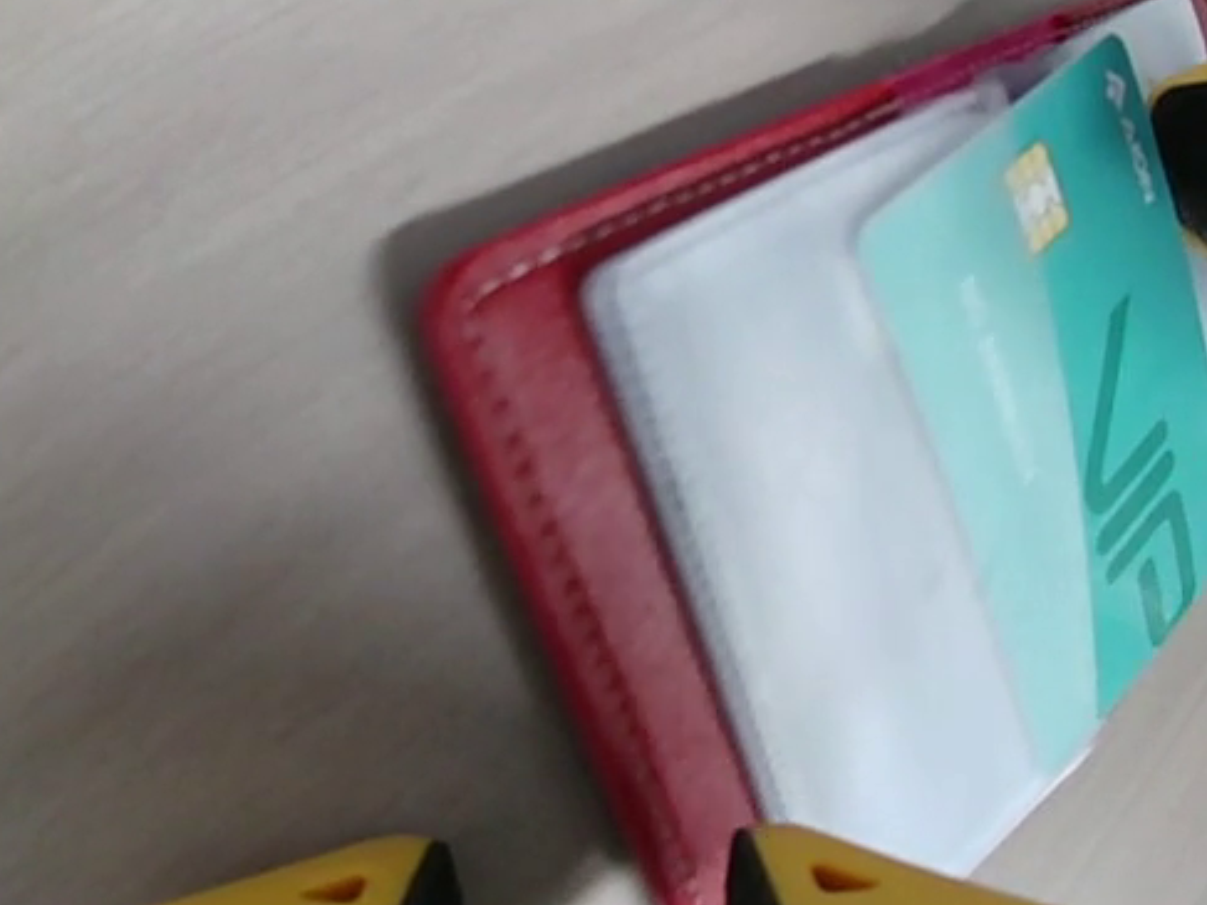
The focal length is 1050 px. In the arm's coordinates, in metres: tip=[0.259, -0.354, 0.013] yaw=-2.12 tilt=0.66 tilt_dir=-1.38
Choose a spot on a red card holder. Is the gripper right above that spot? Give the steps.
Red card holder: pixel (514, 363)
Going straight down, the gripper lands at: (540, 875)
Error right in the picture: about -0.004 m
Error up in the picture: about 0.051 m
Picture right, in the arm's axes = (cos(yaw), sin(yaw)) = (cos(-2.12), sin(-2.12)) = (-0.522, -0.853)
Picture up, in the arm's axes = (-sin(yaw), cos(yaw)) = (0.853, -0.522)
Move = error right * picture right + error up * picture up = -0.004 * (-0.522, -0.853) + 0.051 * (0.853, -0.522) = (0.046, -0.023) m
Goal = tip + move = (0.259, -0.354) + (0.046, -0.023) = (0.305, -0.377) m
Length of the move = sqrt(0.046^2 + (-0.023)^2) = 0.051 m
Lined up (within 0.02 m)? 0.051 >= 0.02, so no
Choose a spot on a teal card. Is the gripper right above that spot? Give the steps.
Teal card: pixel (1029, 278)
Going straight down, the gripper lands at: (540, 875)
Error right in the picture: about 0.057 m
Error up in the picture: about 0.061 m
Picture right, in the arm's axes = (cos(yaw), sin(yaw)) = (cos(-2.12), sin(-2.12)) = (-0.522, -0.853)
Picture up, in the arm's axes = (-sin(yaw), cos(yaw)) = (0.853, -0.522)
Move = error right * picture right + error up * picture up = 0.057 * (-0.522, -0.853) + 0.061 * (0.853, -0.522) = (0.022, -0.080) m
Goal = tip + move = (0.259, -0.354) + (0.022, -0.080) = (0.281, -0.434) m
Length of the move = sqrt(0.022^2 + (-0.080)^2) = 0.083 m
Lined up (within 0.02 m)? 0.083 >= 0.02, so no
